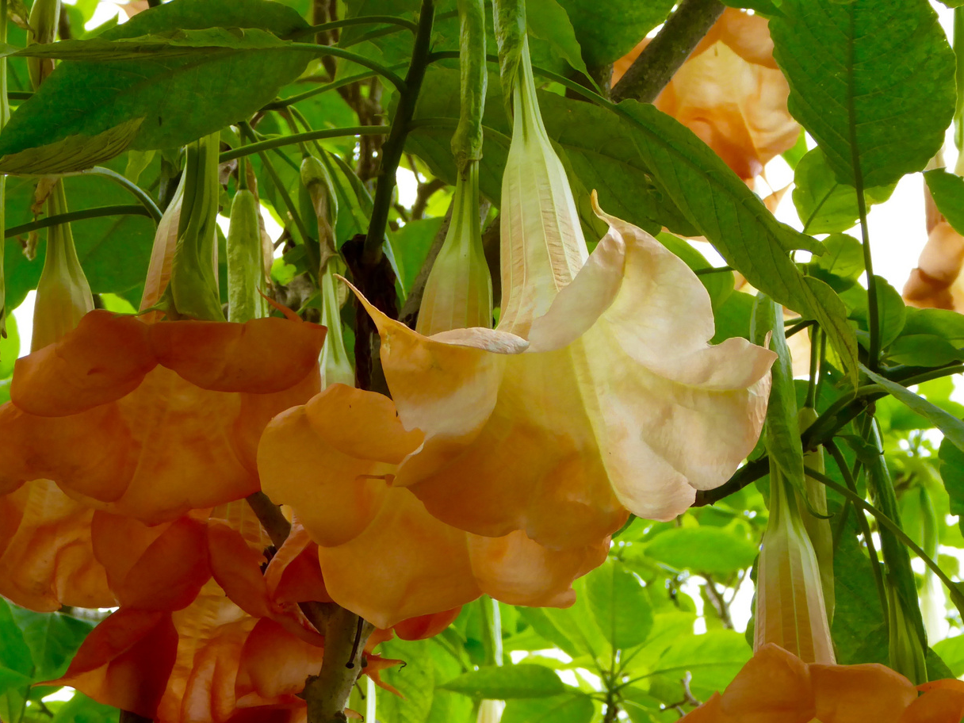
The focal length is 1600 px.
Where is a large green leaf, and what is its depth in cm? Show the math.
Position in the image: (570, 136)
Endpoints: (417, 105), (696, 231)
Apparent size = √((696 − 417)² + (231 − 105)²) = 306 px
True size ≈ 16.1 cm
Distance from the camera = focal length × true size / apparent size = 1600 × 16.1 / 306 = 84.2 cm
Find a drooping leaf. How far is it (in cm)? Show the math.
Position in the image: (735, 220)
Endpoints: (624, 101), (856, 369)
Apparent size = √((856 − 624)² + (369 − 101)²) = 354 px
True size ≈ 16.4 cm
Distance from the camera = focal length × true size / apparent size = 1600 × 16.4 / 354 = 74.1 cm
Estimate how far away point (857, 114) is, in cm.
94.3
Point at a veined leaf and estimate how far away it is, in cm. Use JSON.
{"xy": [146, 45], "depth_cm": 68.6}
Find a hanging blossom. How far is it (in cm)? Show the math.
Position in the image: (572, 378)
Endpoints: (527, 54), (586, 567)
Apparent size = √((586 − 527)² + (567 − 54)²) = 516 px
True size ≈ 18.7 cm
Distance from the camera = focal length × true size / apparent size = 1600 × 18.7 / 516 = 58.0 cm
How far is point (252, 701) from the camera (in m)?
0.71
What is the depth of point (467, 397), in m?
0.55
